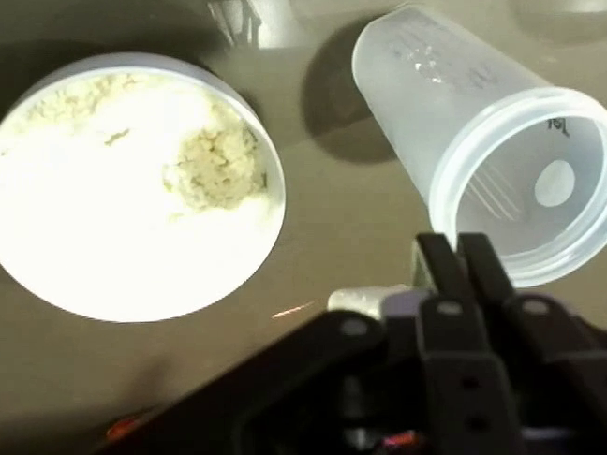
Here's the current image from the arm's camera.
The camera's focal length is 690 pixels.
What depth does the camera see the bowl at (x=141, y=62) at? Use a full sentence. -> From where the picture was taken, the bowl at (x=141, y=62) is about 0.354 m away.
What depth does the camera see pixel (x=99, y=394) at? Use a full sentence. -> From where the picture was taken, pixel (x=99, y=394) is about 0.546 m away.
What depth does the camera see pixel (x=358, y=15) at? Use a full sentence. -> From where the picture was taken, pixel (x=358, y=15) is about 0.420 m away.
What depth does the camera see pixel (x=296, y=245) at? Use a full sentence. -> From where the picture was taken, pixel (x=296, y=245) is about 0.506 m away.
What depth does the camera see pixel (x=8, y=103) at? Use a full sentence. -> From where the picture was taken, pixel (x=8, y=103) is about 0.407 m away.
